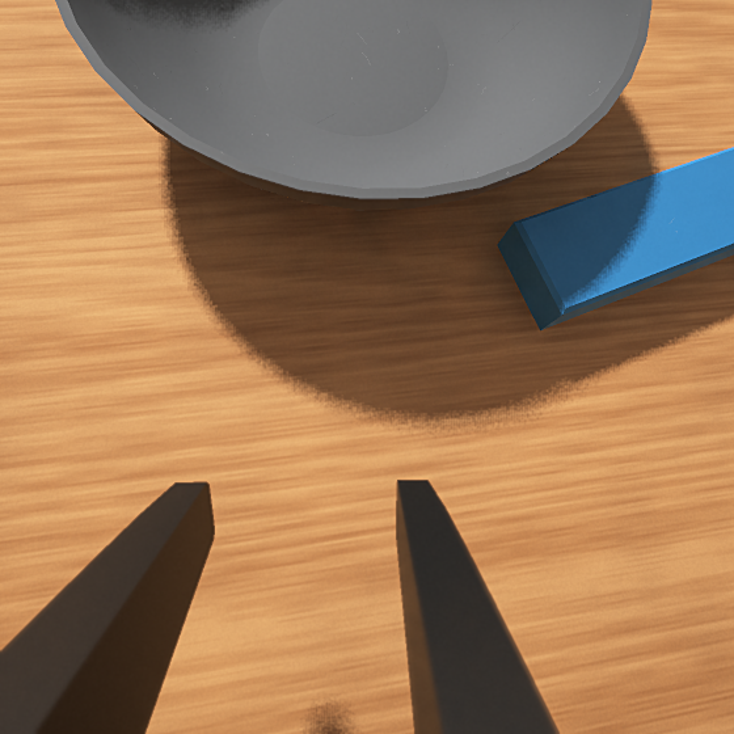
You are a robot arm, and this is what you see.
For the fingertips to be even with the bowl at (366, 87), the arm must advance 12.5 centimeters.
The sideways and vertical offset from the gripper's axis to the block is 10.0 centimeters right and 4.7 centimeters up.
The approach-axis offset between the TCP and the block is 8.1 centimeters.
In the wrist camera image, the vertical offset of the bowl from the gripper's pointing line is 10.0 centimeters up.
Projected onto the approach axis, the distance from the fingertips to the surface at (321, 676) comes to 1.7 centimeters.
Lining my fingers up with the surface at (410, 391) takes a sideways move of 2.9 centimeters right.
